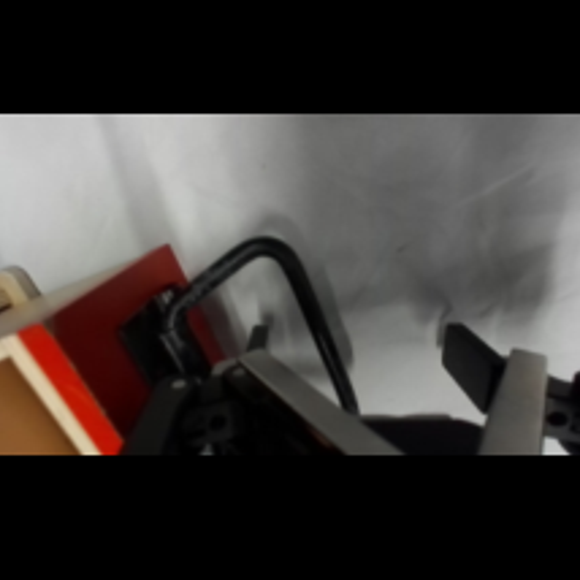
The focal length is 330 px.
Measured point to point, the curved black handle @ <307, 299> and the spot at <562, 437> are 9.3 cm apart.
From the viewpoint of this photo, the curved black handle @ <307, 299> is 13.6 cm away.
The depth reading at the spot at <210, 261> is 16.3 cm.
